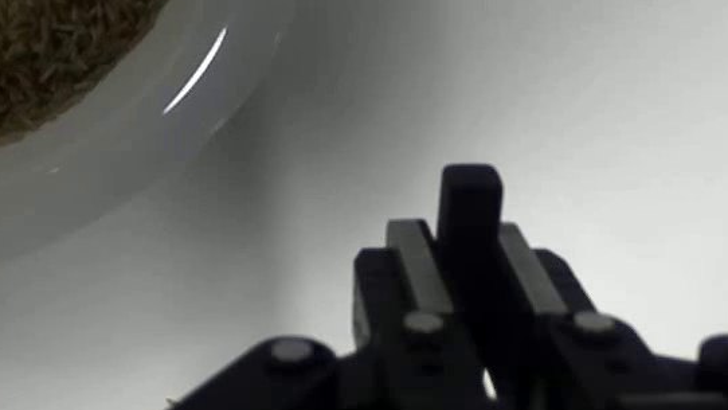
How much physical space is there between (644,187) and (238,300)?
0.143 m

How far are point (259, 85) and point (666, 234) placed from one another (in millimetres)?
148

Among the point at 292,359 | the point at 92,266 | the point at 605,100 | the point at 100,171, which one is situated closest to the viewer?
the point at 292,359

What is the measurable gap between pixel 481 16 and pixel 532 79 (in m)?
0.027

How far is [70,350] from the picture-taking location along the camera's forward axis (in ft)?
0.975

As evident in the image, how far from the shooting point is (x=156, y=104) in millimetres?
276

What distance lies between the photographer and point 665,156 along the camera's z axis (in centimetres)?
32.2

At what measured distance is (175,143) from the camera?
0.279 metres

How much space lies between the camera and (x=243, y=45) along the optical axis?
281 mm

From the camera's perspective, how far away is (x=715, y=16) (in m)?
0.318

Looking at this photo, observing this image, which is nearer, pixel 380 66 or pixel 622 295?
pixel 380 66

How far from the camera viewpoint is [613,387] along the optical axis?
116 mm

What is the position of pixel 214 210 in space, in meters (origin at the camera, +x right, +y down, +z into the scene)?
(-0.050, 0.002, 0.299)

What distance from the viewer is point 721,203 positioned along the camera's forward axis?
328 millimetres

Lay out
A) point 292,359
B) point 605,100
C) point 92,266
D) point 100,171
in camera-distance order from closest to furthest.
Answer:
1. point 292,359
2. point 100,171
3. point 92,266
4. point 605,100

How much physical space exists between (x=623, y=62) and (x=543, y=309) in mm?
201

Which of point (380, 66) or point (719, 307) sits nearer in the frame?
point (380, 66)

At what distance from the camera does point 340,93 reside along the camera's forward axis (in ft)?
0.988

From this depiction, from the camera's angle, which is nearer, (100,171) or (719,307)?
(100,171)

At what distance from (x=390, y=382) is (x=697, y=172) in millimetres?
242

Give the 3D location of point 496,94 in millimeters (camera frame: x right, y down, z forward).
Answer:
(43, -37, 310)

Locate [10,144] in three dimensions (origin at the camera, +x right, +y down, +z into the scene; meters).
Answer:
(-0.108, -0.018, 0.271)

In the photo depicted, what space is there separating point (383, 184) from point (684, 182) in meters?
0.104
